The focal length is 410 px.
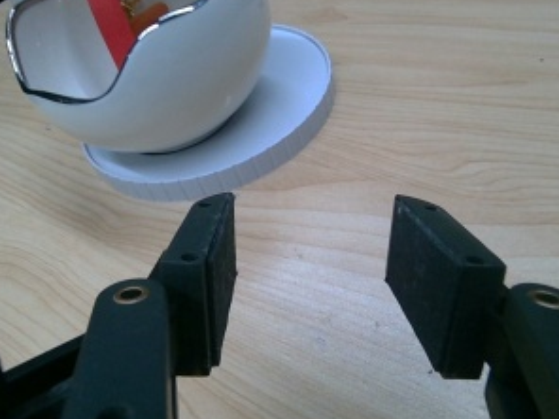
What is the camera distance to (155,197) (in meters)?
0.228

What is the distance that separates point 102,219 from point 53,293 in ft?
0.154

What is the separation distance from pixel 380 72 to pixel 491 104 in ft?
0.235

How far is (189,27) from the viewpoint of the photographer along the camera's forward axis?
165mm

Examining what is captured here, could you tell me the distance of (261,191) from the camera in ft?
0.712

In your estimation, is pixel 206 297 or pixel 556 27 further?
pixel 556 27

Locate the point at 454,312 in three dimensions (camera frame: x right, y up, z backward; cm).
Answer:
(3.2, -1.9, -7.5)

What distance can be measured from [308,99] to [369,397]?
16.1cm

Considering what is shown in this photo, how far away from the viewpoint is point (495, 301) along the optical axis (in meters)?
0.074

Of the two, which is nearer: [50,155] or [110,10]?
[110,10]

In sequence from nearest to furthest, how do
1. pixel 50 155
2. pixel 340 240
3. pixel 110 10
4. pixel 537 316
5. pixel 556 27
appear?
pixel 537 316
pixel 340 240
pixel 110 10
pixel 556 27
pixel 50 155

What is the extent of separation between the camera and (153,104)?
17.9 centimetres

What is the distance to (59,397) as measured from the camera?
6.3 centimetres

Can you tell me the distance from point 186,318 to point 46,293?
16.4 cm

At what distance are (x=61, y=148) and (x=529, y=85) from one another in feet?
0.981

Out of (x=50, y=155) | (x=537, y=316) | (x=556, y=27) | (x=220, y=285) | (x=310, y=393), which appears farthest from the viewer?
(x=50, y=155)

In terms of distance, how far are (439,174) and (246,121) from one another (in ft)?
0.356

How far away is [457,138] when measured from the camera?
211 mm

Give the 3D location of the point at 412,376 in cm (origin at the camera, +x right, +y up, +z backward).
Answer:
(4.7, -5.9, -14.3)

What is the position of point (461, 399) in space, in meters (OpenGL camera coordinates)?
(0.061, -0.063, -0.135)

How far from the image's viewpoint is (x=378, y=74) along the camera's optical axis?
0.858 feet

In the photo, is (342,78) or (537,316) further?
(342,78)

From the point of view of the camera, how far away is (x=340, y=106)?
0.817 ft
